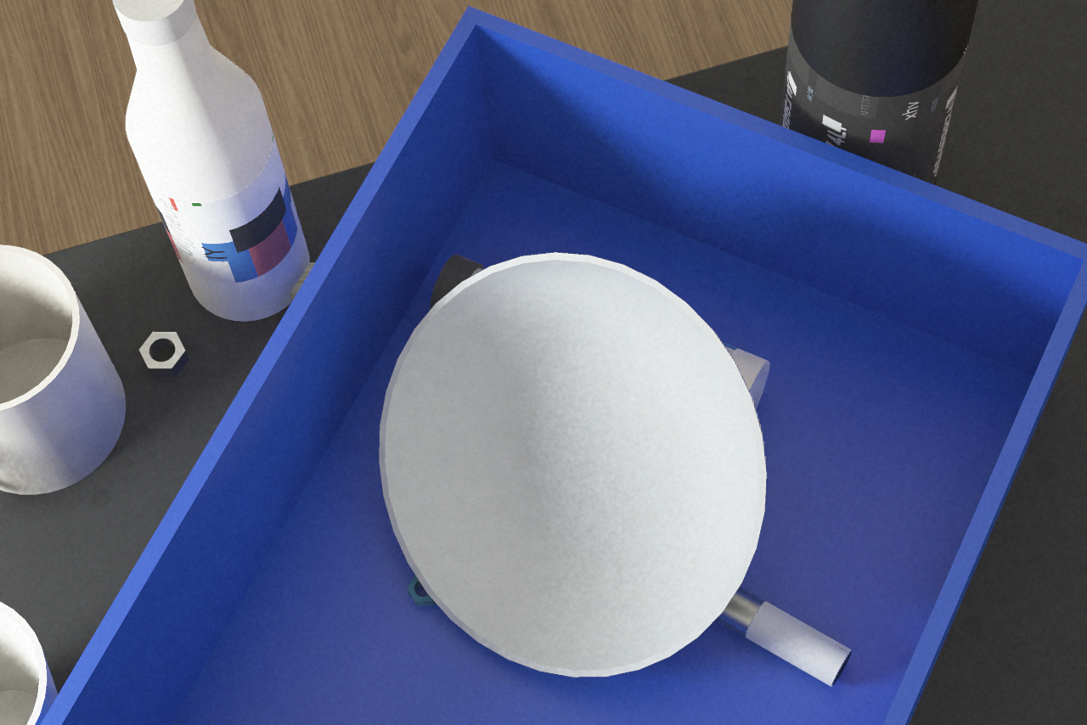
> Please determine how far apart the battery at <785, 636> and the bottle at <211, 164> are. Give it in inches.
~12.6 in
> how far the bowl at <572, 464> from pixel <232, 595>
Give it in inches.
~6.4 in
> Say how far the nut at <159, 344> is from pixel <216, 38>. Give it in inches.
~44.6 in
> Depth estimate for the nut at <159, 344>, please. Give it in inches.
~40.7 in
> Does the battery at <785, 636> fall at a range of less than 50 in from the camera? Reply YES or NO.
YES
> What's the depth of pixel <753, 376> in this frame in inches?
~37.9 in
